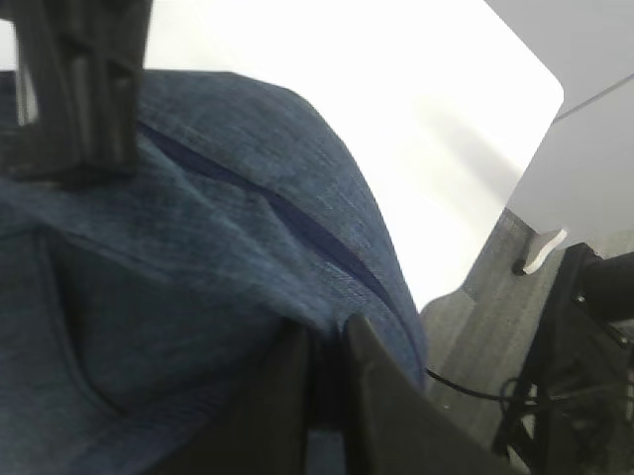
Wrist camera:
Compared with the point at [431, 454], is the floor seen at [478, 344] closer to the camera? no
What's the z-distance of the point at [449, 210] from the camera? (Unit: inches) 22 inches
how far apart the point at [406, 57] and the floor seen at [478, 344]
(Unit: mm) 1117 millimetres
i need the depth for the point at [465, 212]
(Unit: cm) 56 centimetres
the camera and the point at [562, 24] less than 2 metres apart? yes
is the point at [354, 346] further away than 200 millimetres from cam no
